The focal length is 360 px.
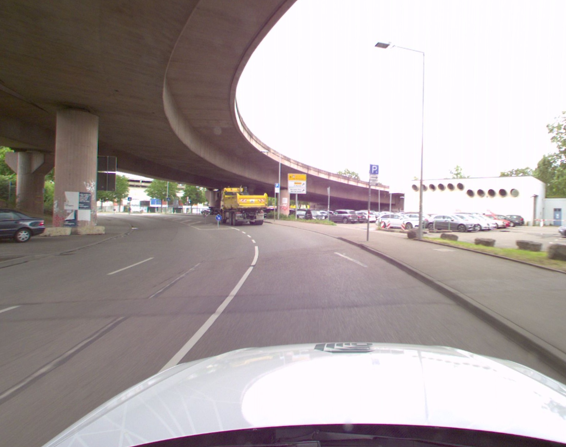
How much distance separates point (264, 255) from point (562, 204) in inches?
2282

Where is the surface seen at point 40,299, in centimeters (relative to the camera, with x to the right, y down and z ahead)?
(-430, 133, 732)

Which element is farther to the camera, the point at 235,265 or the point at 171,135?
the point at 171,135

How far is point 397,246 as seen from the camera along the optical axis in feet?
40.5

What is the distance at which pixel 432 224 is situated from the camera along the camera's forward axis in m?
29.3

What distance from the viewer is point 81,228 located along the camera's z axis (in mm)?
21919

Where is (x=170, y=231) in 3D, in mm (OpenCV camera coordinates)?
(-7593, 521, 26508)

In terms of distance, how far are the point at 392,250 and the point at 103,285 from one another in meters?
7.94

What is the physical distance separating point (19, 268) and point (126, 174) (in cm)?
4408

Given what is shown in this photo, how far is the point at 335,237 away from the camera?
57.8 feet

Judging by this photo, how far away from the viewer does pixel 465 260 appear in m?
8.80

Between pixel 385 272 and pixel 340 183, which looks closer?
pixel 385 272

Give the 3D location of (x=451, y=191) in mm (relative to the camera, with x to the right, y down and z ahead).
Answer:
(25987, -4792, 51035)

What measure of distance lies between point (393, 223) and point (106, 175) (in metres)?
23.1

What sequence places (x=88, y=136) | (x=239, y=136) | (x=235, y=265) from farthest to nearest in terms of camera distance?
(x=239, y=136)
(x=88, y=136)
(x=235, y=265)

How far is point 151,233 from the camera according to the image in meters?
25.1

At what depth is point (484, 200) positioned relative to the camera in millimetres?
47214

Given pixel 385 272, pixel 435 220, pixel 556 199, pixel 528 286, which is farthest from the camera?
pixel 556 199

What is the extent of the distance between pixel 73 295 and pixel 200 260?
4.32m

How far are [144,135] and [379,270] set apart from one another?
81.0 feet

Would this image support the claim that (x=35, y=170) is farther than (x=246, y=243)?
Yes

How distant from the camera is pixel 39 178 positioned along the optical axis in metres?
38.3

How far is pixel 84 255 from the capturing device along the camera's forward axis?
46.9ft
